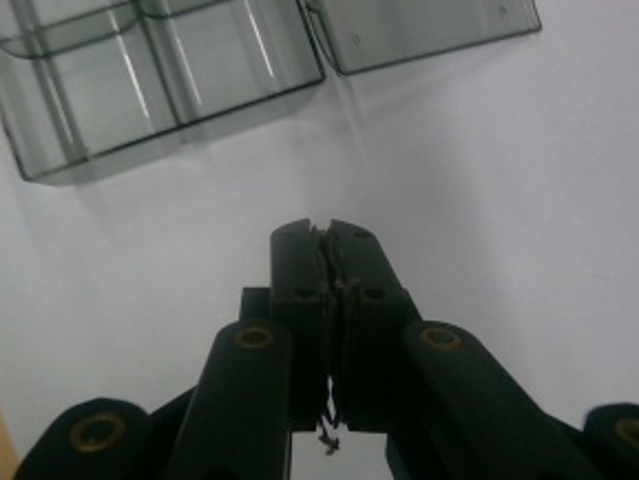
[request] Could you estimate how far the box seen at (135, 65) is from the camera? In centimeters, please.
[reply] About 21 centimeters
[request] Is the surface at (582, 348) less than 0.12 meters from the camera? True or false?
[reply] False
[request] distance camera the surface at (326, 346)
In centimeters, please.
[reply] About 8 centimeters
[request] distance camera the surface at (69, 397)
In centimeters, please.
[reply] About 21 centimeters
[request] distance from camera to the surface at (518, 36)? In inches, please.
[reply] About 10 inches
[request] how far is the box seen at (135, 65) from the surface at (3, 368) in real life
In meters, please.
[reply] About 0.15 meters
